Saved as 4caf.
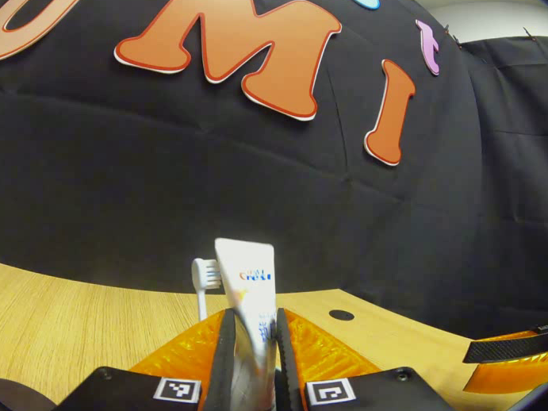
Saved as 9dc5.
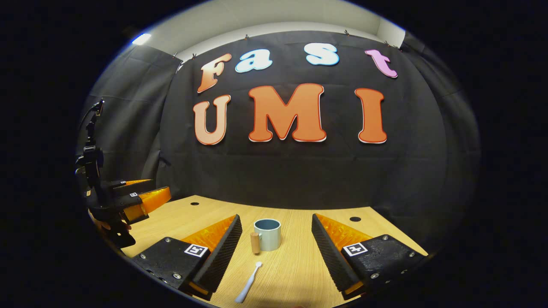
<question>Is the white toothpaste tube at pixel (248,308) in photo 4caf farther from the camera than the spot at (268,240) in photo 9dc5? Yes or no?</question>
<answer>No.</answer>
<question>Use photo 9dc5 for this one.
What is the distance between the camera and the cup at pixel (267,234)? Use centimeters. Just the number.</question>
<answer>29.7</answer>
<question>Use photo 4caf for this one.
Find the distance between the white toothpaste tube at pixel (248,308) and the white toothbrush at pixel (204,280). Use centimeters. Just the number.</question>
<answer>4.0</answer>
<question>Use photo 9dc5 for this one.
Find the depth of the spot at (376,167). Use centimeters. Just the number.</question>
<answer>52.9</answer>
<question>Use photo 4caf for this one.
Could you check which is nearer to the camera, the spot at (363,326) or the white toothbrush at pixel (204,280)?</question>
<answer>white toothbrush at pixel (204,280)</answer>
